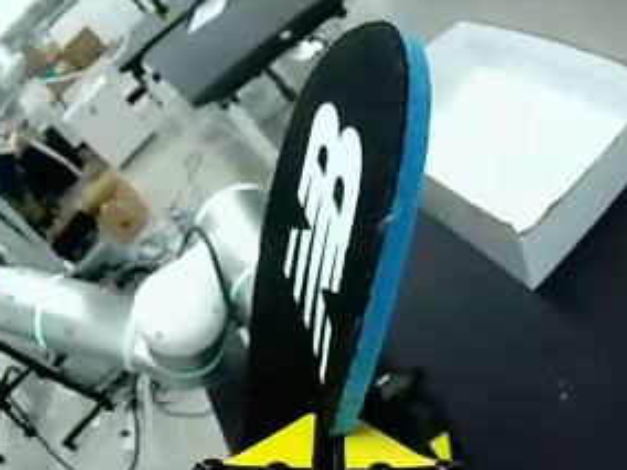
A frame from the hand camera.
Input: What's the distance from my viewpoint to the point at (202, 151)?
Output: 2.9 meters.
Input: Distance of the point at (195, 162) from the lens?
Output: Maybe 2.9 meters.
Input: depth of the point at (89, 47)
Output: Roughly 3.5 meters from the viewpoint.
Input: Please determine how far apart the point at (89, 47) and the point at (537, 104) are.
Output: 3.9 meters or so.
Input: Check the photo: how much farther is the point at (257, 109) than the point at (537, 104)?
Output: Close to 2.2 meters.
